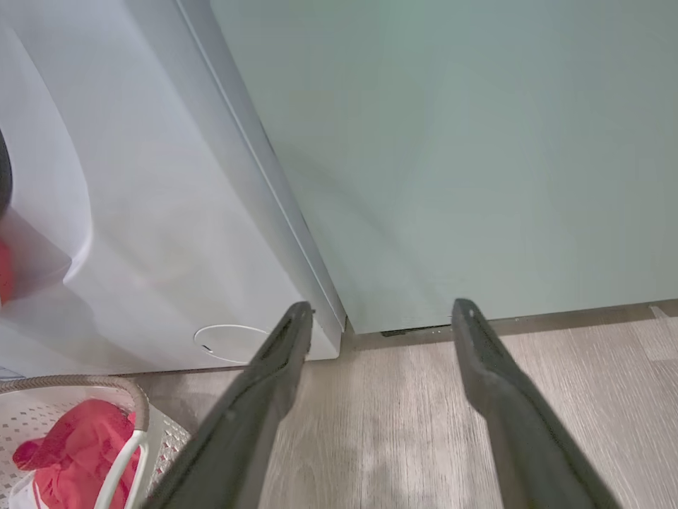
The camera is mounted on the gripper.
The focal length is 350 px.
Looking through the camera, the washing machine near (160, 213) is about 28.0 centimeters away.
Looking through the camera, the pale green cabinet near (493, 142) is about 21.8 centimeters away.
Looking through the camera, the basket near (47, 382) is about 42.1 centimeters away.
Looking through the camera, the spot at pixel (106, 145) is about 23.5 centimeters away.
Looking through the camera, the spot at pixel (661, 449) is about 32.8 centimeters away.
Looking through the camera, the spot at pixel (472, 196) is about 25.3 centimeters away.
